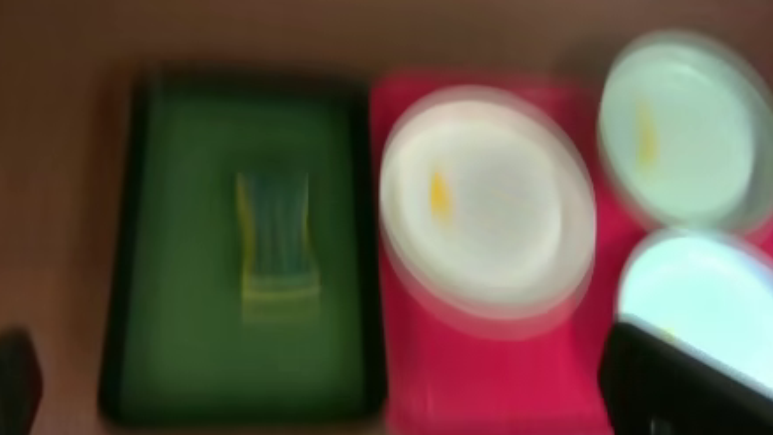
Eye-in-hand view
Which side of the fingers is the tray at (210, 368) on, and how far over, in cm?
left by 8.0 cm
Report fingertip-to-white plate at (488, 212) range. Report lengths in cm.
41.9 cm
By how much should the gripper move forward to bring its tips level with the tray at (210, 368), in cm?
22.4 cm
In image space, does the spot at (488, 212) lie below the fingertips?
no
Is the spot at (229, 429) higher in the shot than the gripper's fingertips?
no
